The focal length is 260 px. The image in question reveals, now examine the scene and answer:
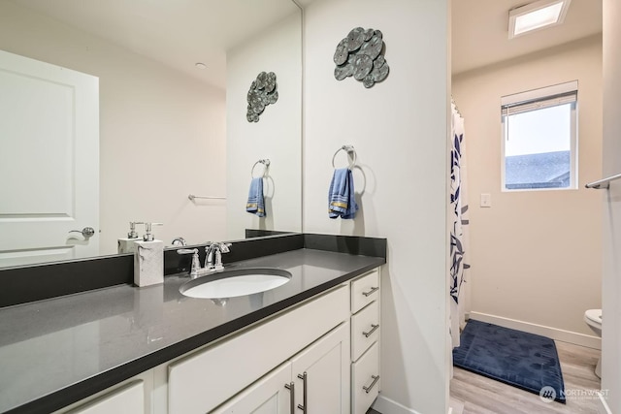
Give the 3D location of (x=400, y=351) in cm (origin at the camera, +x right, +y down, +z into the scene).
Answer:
(46, 74, 134)

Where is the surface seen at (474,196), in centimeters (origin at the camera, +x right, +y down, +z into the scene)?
(160, -10, 253)

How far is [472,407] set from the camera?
145 centimetres

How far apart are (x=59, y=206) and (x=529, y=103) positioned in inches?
128

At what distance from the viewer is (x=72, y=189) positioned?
2.74ft

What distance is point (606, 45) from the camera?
131cm

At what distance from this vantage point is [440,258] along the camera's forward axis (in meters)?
1.24

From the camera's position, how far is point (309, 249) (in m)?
1.67

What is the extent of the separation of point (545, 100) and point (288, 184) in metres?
2.37

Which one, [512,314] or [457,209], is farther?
[512,314]

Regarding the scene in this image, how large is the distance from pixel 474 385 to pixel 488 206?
5.05 feet

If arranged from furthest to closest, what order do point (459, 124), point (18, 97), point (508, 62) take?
point (508, 62) > point (459, 124) > point (18, 97)

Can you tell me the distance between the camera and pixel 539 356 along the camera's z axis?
191 centimetres

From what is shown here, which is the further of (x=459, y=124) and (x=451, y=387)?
(x=459, y=124)

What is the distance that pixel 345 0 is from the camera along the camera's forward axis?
1535 mm

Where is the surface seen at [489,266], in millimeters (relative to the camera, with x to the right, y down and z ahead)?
(1684, 557, 2457)

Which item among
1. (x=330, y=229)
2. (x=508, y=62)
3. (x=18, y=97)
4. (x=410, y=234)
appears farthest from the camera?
(x=508, y=62)

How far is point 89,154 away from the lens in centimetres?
87

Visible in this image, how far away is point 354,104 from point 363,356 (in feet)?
4.31

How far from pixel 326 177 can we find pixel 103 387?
1.35 m

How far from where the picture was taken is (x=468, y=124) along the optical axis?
2559 mm

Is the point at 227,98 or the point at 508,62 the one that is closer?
the point at 227,98

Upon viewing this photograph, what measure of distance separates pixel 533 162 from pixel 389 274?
6.52 ft
